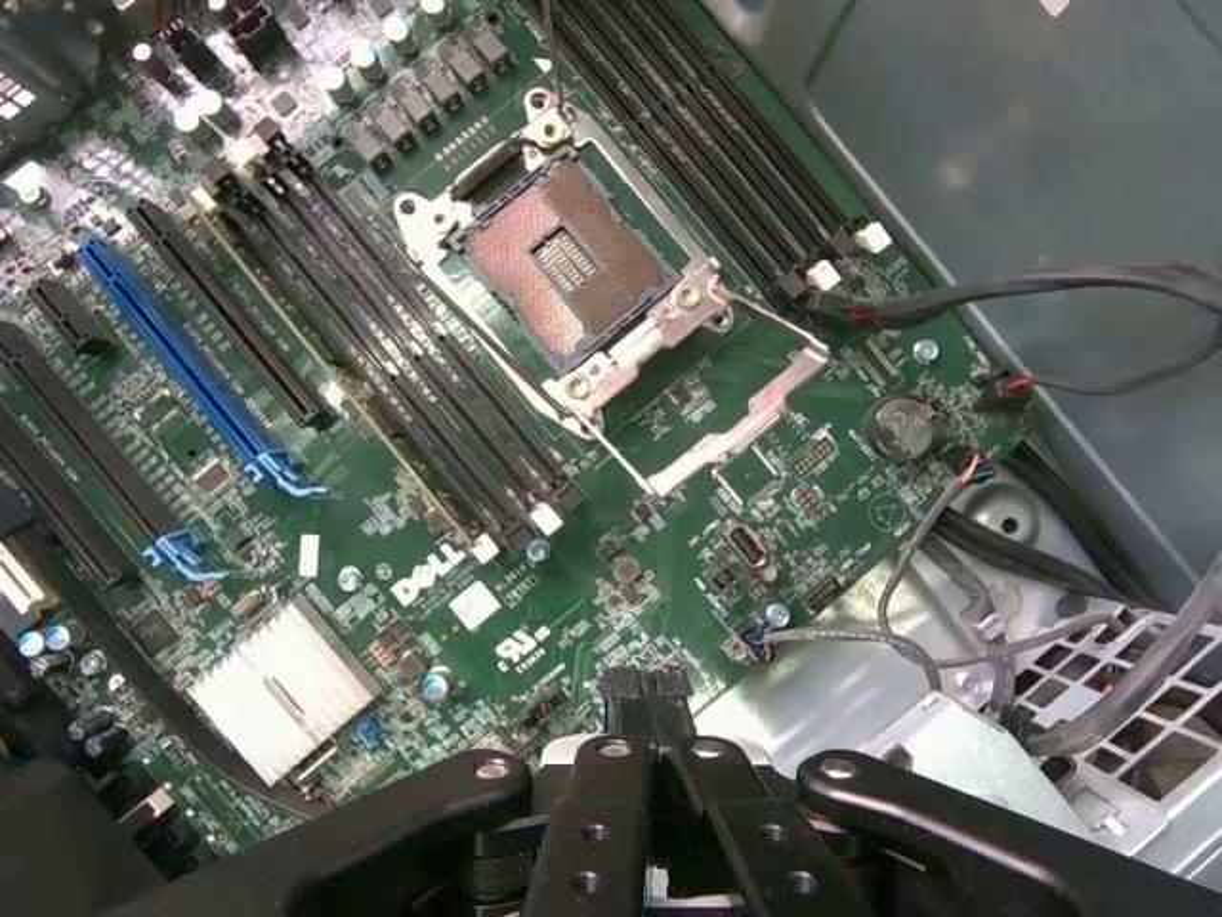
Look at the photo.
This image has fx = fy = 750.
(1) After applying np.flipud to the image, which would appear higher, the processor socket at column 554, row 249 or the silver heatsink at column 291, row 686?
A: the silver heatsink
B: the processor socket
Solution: A
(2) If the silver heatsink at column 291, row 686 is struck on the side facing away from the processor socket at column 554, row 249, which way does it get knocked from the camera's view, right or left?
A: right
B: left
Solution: A
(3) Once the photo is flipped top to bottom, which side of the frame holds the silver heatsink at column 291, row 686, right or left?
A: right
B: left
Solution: B
